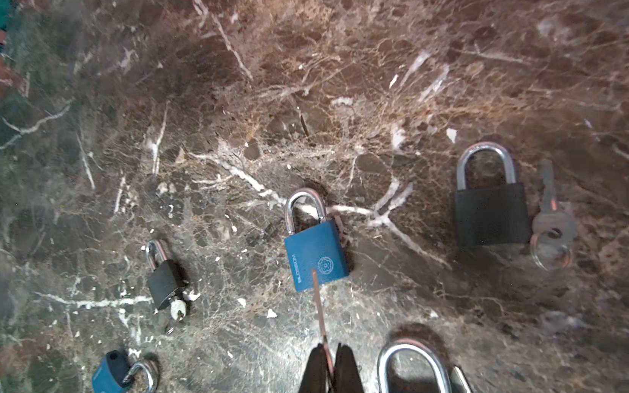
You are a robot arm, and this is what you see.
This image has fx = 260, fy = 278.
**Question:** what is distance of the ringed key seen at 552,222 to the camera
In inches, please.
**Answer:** about 4.6 in

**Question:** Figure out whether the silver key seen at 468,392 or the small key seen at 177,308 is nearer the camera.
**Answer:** the silver key

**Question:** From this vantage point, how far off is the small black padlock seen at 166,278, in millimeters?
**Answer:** about 224 mm

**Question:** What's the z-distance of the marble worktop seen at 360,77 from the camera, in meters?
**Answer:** about 0.177 m

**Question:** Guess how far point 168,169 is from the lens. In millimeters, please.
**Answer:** about 258 mm

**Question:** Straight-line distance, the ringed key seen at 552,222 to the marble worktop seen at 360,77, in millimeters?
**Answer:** about 134 mm

